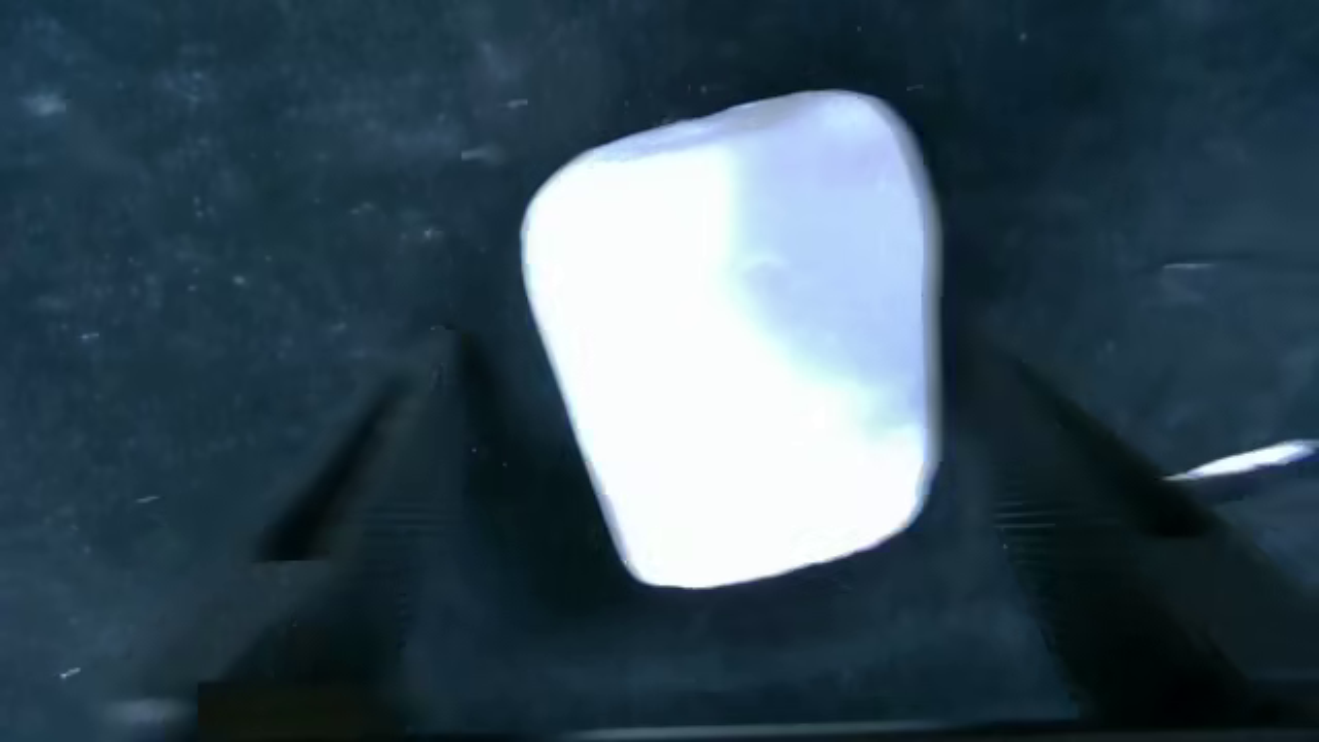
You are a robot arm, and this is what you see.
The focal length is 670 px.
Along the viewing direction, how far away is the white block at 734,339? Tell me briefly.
Roughly 10.3 centimeters from the viewpoint.
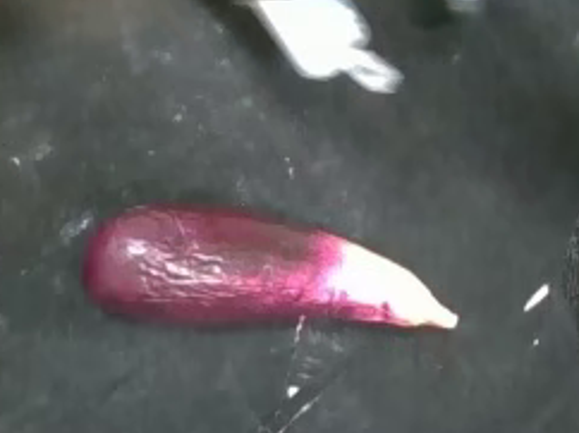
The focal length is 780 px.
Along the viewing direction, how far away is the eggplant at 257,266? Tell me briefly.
Roughly 30.0 centimeters from the viewpoint.
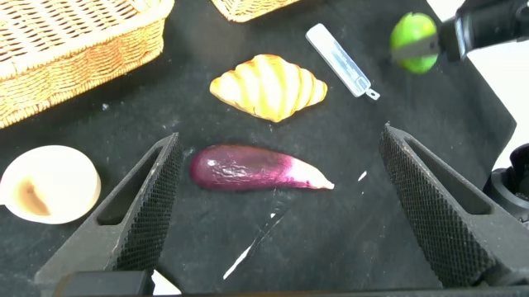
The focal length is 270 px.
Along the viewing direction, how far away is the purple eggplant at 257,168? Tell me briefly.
Roughly 26.5 centimeters from the viewpoint.
